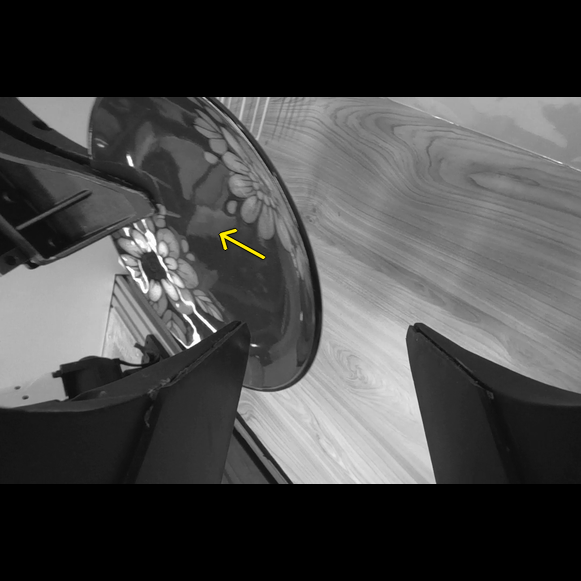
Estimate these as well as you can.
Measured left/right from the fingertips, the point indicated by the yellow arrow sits 5.1 cm left.
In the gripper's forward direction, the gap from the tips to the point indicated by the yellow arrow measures 4.7 cm.
